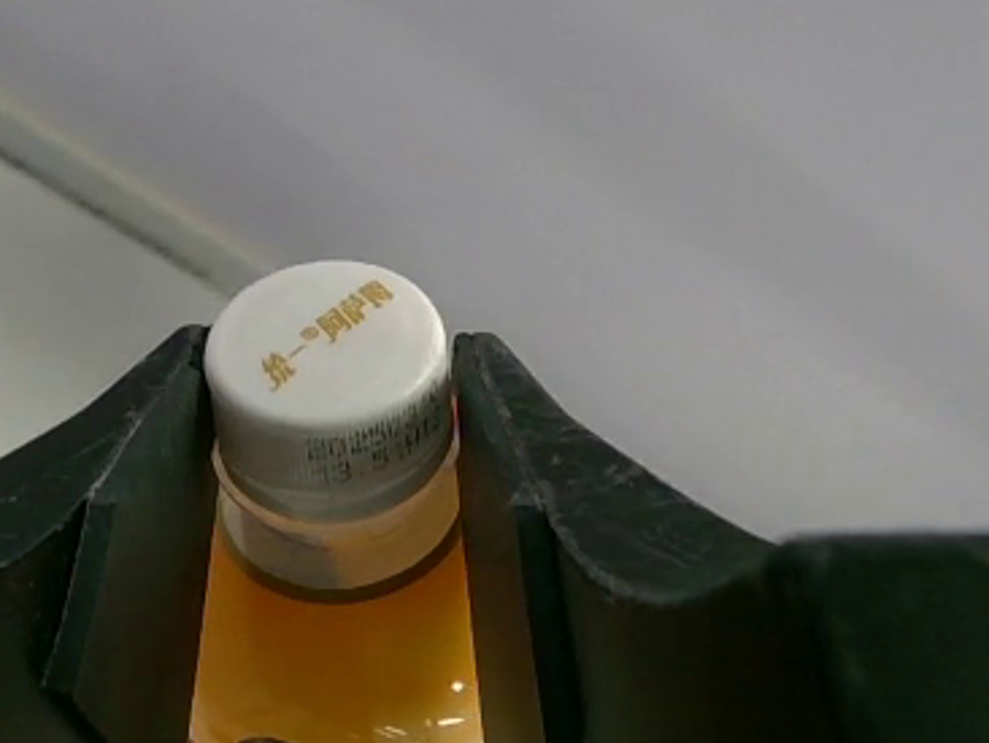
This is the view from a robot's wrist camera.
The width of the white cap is 1 inch.
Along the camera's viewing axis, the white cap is 5 inches out.
